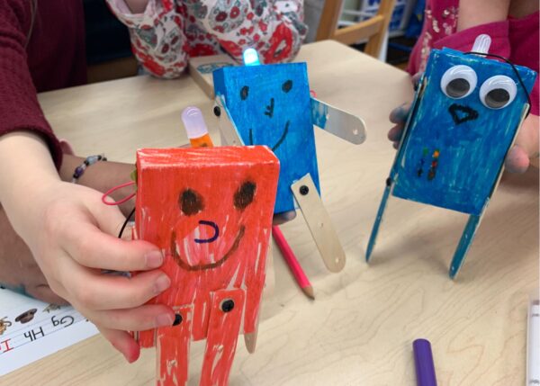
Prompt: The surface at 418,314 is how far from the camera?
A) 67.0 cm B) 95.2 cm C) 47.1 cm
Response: C)

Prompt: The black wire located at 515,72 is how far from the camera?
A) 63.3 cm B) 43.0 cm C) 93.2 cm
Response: B)

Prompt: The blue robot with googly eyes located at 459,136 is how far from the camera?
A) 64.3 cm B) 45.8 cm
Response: B)

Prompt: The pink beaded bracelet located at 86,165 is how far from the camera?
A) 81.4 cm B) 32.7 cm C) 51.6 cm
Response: C)

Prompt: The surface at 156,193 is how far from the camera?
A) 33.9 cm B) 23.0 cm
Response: A)

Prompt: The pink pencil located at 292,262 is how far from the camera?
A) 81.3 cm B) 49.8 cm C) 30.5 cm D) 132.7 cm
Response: B)

